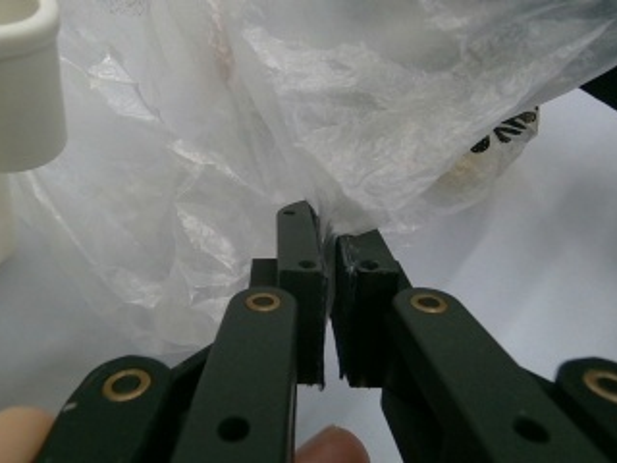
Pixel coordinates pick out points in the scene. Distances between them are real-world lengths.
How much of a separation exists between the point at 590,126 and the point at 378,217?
27.0 centimetres

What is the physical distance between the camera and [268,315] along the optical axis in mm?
68

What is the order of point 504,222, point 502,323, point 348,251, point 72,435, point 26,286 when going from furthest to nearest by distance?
point 504,222 > point 502,323 > point 26,286 > point 348,251 > point 72,435

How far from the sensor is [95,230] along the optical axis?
0.115m

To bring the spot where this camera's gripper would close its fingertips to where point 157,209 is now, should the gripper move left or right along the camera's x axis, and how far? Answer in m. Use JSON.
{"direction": "left", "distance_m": 0.050}

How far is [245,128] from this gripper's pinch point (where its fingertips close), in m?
0.049

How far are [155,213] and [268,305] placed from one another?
72mm

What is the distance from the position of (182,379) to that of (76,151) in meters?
0.108

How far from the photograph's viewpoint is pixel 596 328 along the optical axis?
174mm

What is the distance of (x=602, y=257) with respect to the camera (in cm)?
20.6

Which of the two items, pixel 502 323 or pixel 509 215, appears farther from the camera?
pixel 509 215

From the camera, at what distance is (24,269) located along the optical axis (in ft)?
0.371

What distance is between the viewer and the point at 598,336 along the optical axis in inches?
6.72

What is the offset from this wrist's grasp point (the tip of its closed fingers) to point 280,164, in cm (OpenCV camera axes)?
(-1.0, -2.2, 1.3)

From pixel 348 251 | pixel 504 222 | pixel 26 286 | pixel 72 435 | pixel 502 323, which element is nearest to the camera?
pixel 72 435

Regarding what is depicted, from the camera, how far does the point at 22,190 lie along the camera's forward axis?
0.375ft

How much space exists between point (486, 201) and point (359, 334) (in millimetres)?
146

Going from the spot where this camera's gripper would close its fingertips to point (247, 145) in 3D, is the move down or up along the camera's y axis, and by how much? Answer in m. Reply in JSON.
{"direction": "up", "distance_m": 0.030}

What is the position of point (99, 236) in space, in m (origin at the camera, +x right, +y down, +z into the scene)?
(-0.059, 0.001, 0.114)

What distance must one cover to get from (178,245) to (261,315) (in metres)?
0.062

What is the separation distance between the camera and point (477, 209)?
0.198 m

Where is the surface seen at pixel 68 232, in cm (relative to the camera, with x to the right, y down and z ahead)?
(-6.6, 0.0, 11.0)

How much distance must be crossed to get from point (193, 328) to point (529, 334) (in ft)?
0.407

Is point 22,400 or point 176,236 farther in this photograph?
point 176,236

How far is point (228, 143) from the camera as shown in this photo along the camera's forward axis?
0.465ft

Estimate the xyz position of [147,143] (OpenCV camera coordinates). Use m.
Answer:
(-0.059, -0.032, 0.148)

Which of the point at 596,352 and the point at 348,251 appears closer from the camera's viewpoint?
the point at 348,251
